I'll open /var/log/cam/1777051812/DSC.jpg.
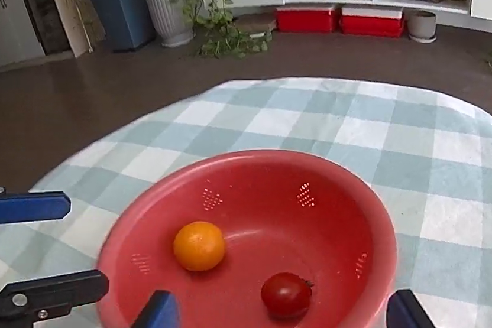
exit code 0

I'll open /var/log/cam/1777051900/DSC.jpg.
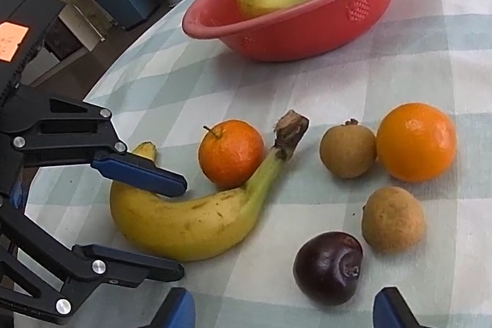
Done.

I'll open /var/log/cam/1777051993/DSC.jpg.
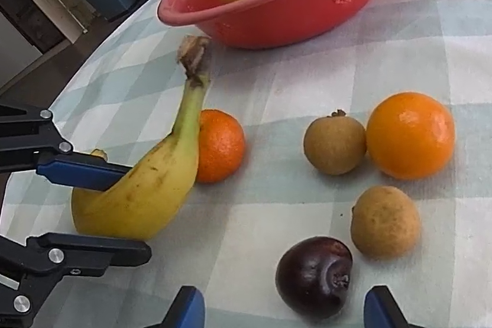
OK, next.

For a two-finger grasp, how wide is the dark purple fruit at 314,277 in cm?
2.7 cm
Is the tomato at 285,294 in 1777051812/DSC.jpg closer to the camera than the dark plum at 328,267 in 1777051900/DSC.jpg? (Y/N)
N
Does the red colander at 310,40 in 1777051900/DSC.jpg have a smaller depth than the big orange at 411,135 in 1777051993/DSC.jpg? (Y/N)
N
